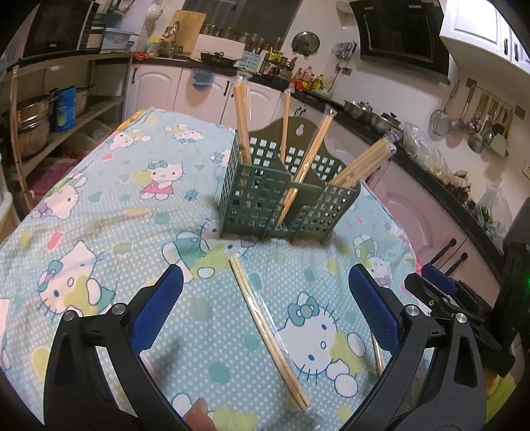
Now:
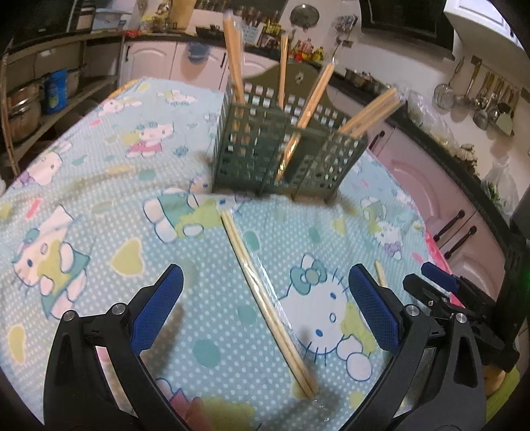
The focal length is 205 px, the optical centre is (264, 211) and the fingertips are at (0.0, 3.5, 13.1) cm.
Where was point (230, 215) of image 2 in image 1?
[237, 259]
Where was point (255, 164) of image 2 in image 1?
[259, 214]
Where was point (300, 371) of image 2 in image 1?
[295, 387]
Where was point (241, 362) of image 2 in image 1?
[247, 380]
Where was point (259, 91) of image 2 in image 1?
[263, 144]
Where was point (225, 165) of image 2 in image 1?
[232, 214]
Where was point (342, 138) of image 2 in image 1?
[336, 189]
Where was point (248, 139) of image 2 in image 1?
[253, 193]
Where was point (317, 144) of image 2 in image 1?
[314, 196]
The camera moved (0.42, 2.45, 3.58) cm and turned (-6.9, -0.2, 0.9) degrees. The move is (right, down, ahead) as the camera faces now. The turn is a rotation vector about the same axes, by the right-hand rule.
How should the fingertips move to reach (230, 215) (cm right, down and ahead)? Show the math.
Match in image 1: (237, 259)
Lens distortion: small
Without the rotation = (237, 259) rotated by (6.9, 0.2, -0.9) degrees = (239, 234)
Disparity in y = 234 - 215 = 19 px
Pixels from centre = 234 - 211 = 23 px
Depth = (focal length * move down - pixels from centre * move ahead) / disparity = (205 * 2.45 - 23 * 3.58) / 19 = (502.25 - 82.34) / 19 = 419.91 / 19 = 22.1 cm
Right of the camera = (x - centre x) * depth / focal length = (230 - 264) * 22.1 / 205 = -3.7 cm
Down from the camera = (y - centre y) * depth / focal length = (215 - 211) * 22.1 / 205 = 0.4 cm
Offset = (right, down, depth) - fingertips = (-3.7, 0.4, 22.1) - (0.0, 3.5, 13.1) = (-3.7, -3.1, 9.0) cm
Between the fingers? no
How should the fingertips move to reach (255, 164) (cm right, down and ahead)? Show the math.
Match in image 1: (259, 214)
Lens distortion: small
Without the rotation = (259, 214) rotated by (6.9, 0.2, -0.9) degrees = (260, 189)
Disparity in y = 189 - 164 = 25 px
Pixels from centre = 189 - 211 = -22 px
Depth = (focal length * move down - pixels from centre * move ahead) / disparity = (205 * 2.45 - (-22) * 3.58) / 25 = (502.25 - (-78.76)) / 25 = 581.01 / 25 = 23.2 cm
Right of the camera = (x - centre x) * depth / focal length = (255 - 264) * 23.2 / 205 = -1.0 cm
Down from the camera = (y - centre y) * depth / focal length = (164 - 211) * 23.2 / 205 = -5.3 cm
Offset = (right, down, depth) - fingertips = (-1.0, -5.3, 23.2) - (0.0, 3.5, 13.1) = (-1.0, -8.8, 10.1) cm
Between the fingers? no
